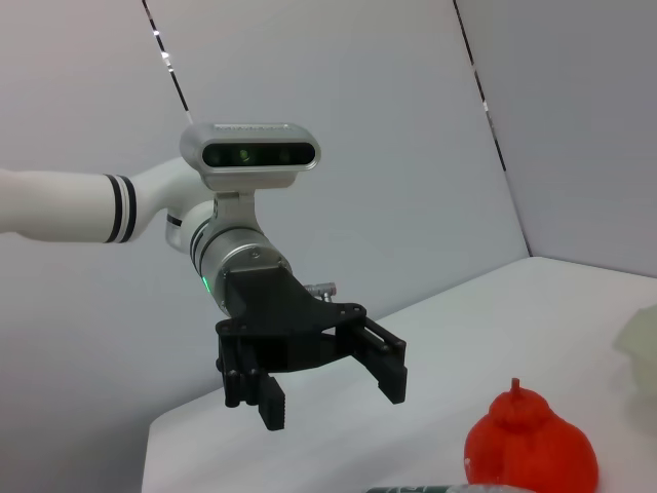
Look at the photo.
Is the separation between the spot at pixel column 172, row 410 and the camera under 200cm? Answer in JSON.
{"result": true}
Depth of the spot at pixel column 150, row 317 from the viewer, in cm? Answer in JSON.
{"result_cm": 85.5}
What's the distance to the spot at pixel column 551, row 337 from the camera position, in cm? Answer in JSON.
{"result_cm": 66.5}
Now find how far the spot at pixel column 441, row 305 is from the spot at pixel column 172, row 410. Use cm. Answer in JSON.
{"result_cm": 40.1}
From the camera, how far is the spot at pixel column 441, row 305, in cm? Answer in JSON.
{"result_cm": 88.6}
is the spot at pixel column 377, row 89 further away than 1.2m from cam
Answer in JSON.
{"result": false}
